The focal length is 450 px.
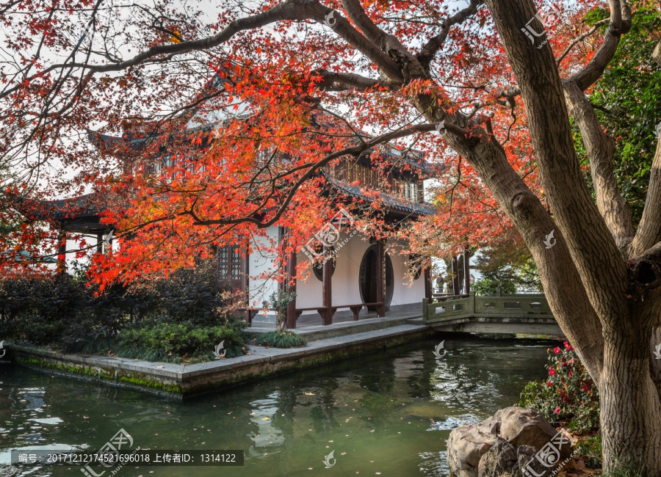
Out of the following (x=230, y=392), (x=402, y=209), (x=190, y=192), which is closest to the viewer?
(x=190, y=192)

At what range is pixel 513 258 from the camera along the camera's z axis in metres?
14.4

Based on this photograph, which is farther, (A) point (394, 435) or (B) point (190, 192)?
(A) point (394, 435)

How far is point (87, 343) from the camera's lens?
29.4 ft

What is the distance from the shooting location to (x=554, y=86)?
9.71ft

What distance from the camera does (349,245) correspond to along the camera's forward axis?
48.7ft

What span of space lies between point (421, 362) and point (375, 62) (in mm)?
7964

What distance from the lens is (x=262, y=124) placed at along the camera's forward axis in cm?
482

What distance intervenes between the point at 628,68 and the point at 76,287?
10.2 m

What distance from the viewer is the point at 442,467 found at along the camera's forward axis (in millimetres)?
4566

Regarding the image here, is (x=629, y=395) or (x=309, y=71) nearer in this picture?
(x=629, y=395)

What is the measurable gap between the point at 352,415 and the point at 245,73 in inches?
185

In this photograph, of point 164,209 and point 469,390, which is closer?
point 164,209

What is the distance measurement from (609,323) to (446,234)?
7869 millimetres

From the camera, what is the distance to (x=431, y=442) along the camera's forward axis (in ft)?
17.2

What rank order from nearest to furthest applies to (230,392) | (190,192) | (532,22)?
(532,22) < (190,192) < (230,392)

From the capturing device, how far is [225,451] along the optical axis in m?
4.99

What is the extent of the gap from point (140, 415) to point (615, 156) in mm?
6794

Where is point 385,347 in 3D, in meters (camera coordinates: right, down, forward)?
(1.48, 2.92, 12.01)

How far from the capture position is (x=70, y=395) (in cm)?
726

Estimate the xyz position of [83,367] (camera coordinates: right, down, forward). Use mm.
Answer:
(-4680, 2441, 8492)

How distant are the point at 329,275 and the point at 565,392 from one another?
7.69 metres

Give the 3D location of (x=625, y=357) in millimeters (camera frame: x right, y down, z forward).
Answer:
(2168, 872, 3297)
